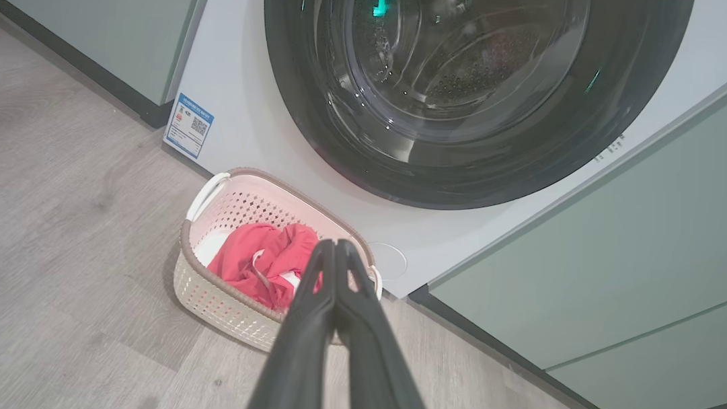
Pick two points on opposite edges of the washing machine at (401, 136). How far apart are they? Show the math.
Real size ≈ 82.8 cm
Edges: (164, 136), (659, 136)
Apparent size = 659 - 164 = 495 px
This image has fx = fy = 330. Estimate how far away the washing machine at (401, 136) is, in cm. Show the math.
Depth = focal length × real size / apparent size = 330 × 82.8 / 495 = 55.2 cm
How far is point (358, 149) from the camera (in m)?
0.52
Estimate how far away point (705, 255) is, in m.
0.56
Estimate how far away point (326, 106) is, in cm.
49.0
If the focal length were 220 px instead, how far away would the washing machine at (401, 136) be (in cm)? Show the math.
Depth = focal length × real size / apparent size = 220 × 82.8 / 495 = 36.8 cm
